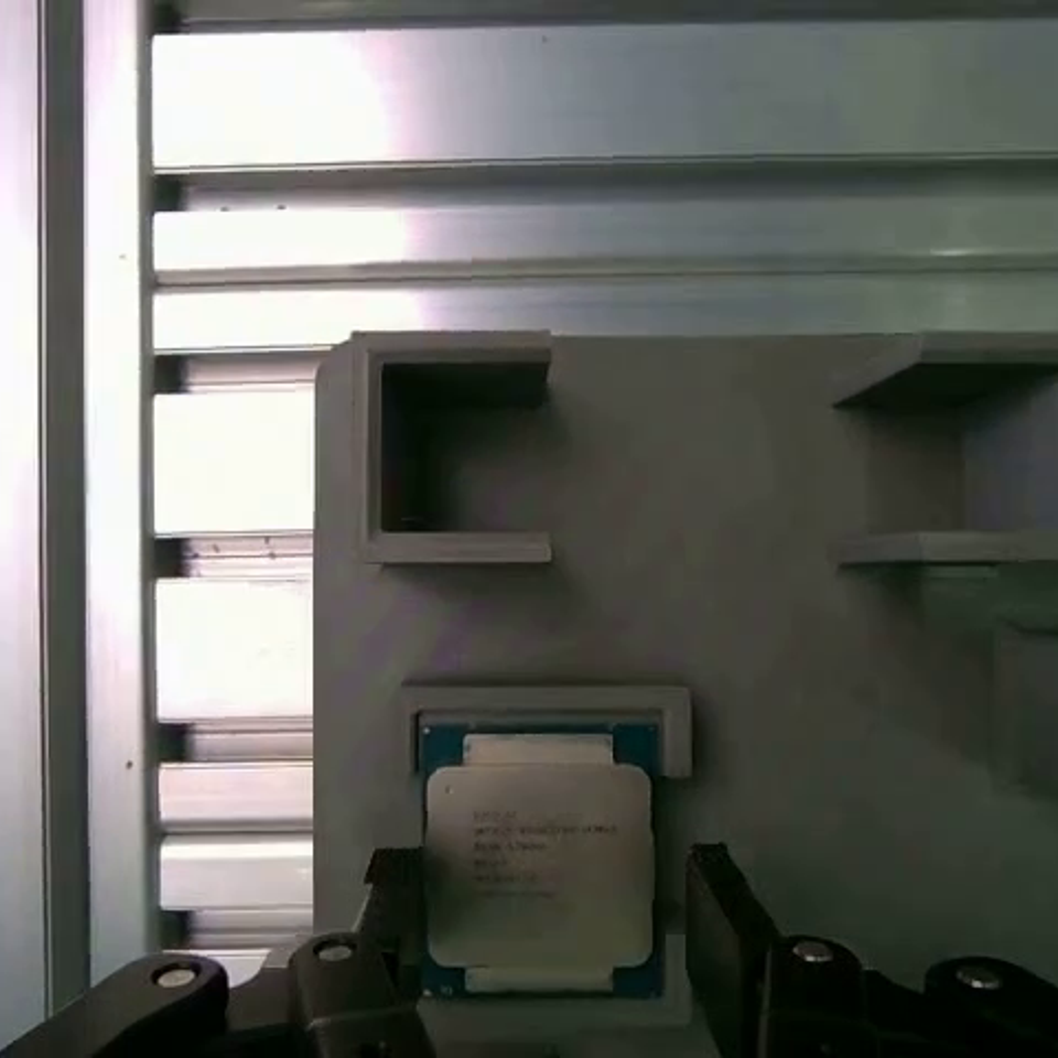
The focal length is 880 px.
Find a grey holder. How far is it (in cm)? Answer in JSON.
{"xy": [999, 419], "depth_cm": 16.6}
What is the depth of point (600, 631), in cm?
18.2
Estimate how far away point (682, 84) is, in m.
0.192
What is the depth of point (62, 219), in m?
0.191
